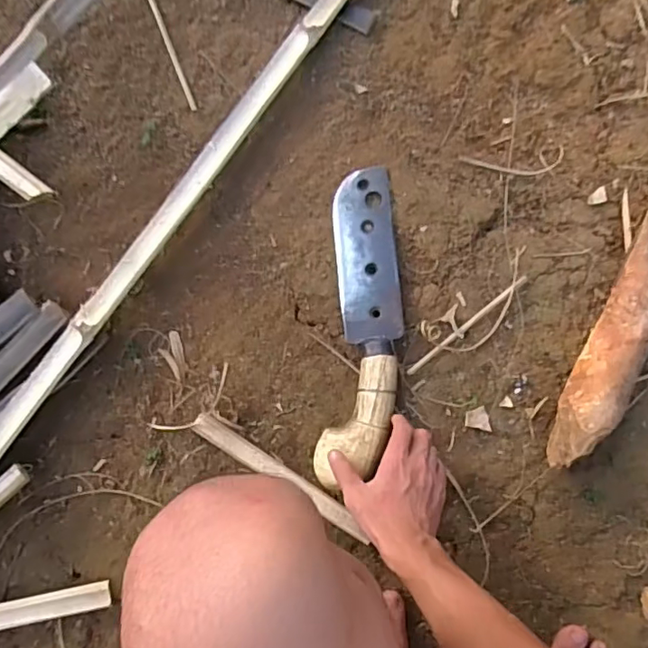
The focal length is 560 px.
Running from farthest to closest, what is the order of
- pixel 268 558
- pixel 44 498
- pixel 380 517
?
pixel 44 498
pixel 380 517
pixel 268 558

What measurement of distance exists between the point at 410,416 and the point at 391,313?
0.404 ft

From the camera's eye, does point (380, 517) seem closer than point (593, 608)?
Yes

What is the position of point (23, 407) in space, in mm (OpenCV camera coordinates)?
(-330, 98, 642)

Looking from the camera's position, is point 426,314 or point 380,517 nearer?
point 380,517

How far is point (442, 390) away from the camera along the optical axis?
65.3 cm

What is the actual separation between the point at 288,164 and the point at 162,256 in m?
0.190

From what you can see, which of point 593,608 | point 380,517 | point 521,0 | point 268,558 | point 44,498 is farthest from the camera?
point 521,0

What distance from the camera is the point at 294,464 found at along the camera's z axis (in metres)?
0.652

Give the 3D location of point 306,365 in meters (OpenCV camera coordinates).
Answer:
(-0.018, 0.054, 0.673)

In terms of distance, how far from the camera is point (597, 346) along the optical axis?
1.969ft

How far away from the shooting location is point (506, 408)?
2.127ft

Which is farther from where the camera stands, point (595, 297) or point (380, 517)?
point (595, 297)

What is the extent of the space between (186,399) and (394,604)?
34.2 centimetres

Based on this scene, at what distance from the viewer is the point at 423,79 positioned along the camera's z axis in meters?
0.737

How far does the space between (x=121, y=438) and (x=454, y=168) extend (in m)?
0.515

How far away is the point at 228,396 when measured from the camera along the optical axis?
66.9 cm

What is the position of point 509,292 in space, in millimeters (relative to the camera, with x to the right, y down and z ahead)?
(222, -33, 664)

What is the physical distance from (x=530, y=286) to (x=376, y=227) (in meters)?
0.198

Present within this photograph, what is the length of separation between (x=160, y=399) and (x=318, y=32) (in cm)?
48.0

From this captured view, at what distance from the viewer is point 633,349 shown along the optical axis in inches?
22.86

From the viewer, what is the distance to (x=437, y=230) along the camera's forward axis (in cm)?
69.1

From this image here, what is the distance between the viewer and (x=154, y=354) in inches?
27.07
